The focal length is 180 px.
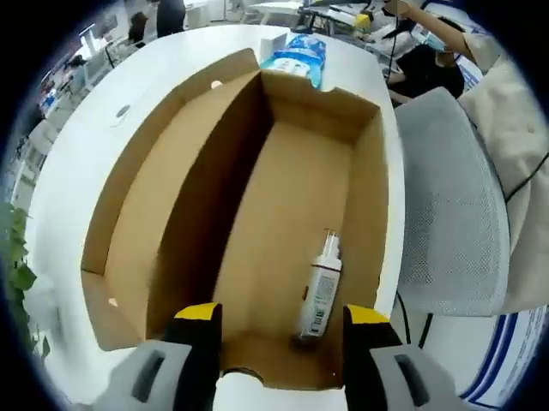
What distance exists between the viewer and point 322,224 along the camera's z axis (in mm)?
208

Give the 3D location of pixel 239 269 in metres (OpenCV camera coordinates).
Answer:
(-0.046, 0.049, 0.185)

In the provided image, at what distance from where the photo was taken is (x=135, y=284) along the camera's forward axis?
0.10 m

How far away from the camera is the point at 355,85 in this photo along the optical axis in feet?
1.01

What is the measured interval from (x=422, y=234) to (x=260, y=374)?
0.955ft

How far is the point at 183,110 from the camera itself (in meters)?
0.20

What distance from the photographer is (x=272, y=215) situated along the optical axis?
8.02 inches

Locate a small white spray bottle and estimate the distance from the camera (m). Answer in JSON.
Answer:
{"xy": [318, 287], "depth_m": 0.163}

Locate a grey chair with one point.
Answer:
(446,213)

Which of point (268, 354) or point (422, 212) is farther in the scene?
point (422, 212)

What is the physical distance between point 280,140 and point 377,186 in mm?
146

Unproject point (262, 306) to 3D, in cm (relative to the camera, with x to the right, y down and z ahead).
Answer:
(-2.1, 8.9, 17.8)

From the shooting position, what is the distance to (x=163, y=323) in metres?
0.10

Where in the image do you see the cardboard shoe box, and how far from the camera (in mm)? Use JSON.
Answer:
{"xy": [360, 189], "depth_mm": 185}

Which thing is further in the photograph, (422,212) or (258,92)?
(422,212)

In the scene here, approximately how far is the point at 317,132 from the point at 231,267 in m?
0.22

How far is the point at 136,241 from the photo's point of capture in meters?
0.12

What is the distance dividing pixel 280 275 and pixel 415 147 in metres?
0.36

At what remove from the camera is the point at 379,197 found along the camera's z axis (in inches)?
5.57
